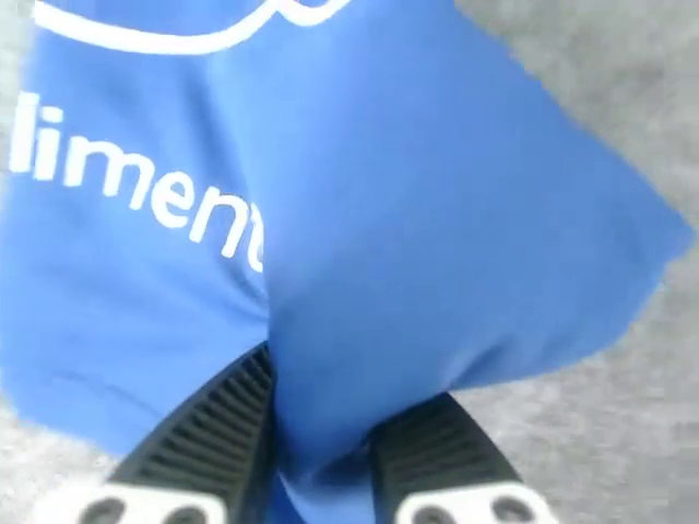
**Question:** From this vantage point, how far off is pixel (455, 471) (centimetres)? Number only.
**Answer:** 8.4

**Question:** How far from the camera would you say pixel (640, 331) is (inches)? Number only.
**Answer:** 6.3

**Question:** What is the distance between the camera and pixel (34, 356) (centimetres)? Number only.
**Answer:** 15.1

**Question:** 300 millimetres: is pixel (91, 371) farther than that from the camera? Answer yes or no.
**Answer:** no

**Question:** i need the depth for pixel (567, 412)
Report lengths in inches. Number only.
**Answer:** 6.7

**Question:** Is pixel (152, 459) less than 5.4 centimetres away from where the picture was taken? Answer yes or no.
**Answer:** no

